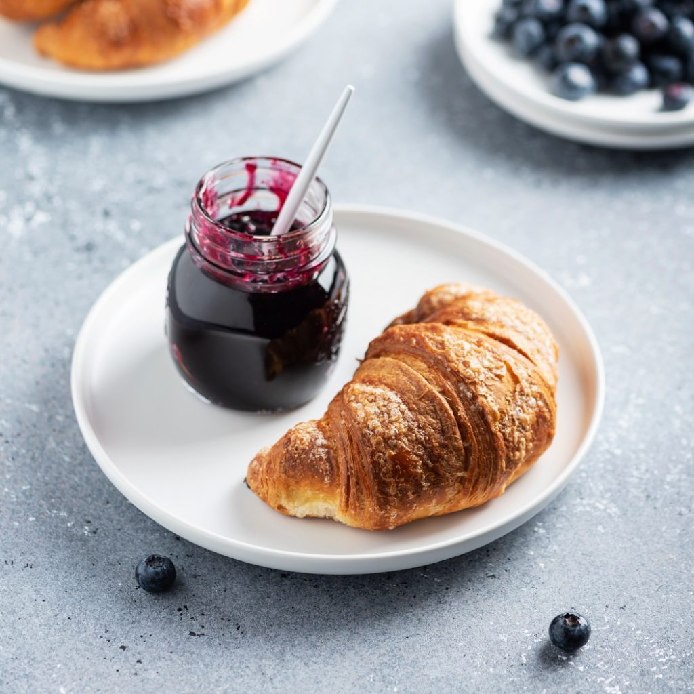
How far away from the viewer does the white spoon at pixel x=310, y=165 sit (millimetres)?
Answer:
528
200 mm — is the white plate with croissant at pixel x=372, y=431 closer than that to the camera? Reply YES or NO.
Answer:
NO.
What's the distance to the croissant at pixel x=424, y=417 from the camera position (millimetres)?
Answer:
519
